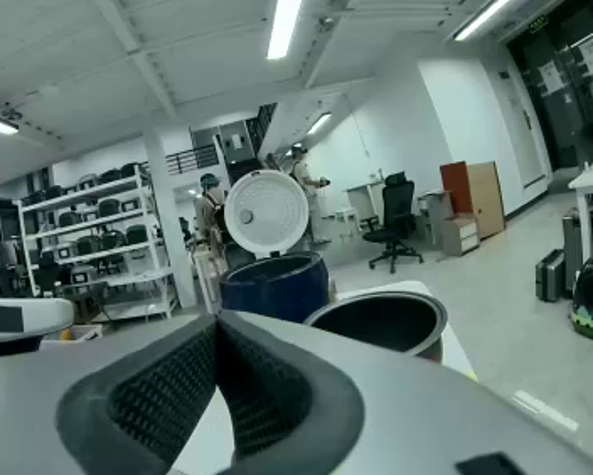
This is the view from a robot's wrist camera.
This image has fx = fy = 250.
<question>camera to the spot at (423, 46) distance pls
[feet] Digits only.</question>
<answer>9.6</answer>
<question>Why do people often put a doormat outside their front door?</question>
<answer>To wipe dirt off their shoes.</answer>
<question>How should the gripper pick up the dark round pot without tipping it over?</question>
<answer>Grasp it firmly by the rim and lift it slowly, keeping it level.</answer>
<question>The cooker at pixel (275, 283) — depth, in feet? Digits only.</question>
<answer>1.8</answer>
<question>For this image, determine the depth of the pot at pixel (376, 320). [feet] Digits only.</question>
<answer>1.7</answer>
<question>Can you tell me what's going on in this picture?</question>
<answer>A gripper's view of a bright workshop shows a rice cooker with its lid open and a dark pot beside it, with people, shelves and furniture in the background.</answer>
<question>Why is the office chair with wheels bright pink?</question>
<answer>It's actually black, not pink.</answer>
